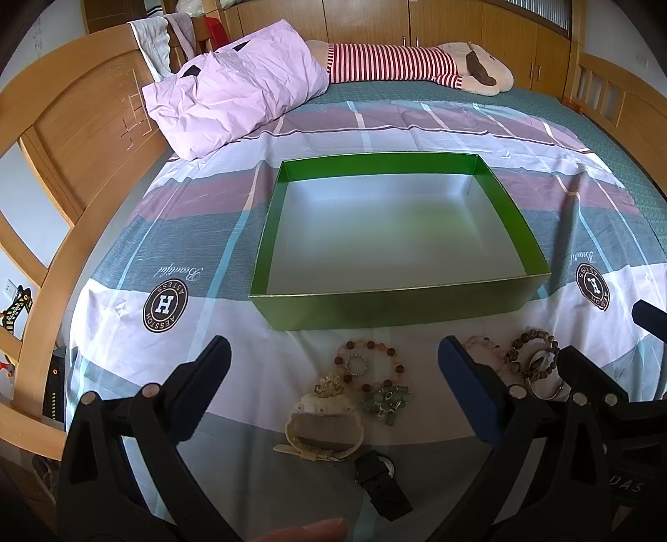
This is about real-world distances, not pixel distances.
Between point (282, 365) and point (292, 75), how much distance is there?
72.9 centimetres

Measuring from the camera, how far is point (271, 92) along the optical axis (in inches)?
21.33

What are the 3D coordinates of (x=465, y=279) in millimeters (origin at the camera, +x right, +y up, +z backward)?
(148, -17, -262)

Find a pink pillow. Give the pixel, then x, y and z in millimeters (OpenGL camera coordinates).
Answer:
[238, 88], at (-233, 435, -489)

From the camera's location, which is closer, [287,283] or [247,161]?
[287,283]

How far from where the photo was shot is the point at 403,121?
1.709ft

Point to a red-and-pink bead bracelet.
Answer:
(369,365)

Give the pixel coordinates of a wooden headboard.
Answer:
(84, 138)

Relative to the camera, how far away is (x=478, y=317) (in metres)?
0.23

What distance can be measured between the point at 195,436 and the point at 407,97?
2.948ft

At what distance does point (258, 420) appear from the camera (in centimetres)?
19.8

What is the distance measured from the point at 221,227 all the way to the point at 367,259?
224 millimetres

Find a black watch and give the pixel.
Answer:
[382, 488]

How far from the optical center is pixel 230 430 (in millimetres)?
192

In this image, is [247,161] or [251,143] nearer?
[247,161]

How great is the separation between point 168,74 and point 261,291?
2.479ft

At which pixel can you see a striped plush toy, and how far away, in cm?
(417,63), 72.0 cm

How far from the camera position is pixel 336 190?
0.35 metres

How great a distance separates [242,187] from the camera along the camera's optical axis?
41.7cm

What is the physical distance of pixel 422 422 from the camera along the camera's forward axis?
0.18m

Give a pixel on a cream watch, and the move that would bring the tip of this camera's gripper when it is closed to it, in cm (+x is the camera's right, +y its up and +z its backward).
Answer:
(323,430), offset (-0.8, -10.8, -5.9)

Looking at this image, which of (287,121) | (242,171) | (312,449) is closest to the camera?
(312,449)

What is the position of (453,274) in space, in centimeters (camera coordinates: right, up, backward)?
(13.6, -1.0, -26.8)
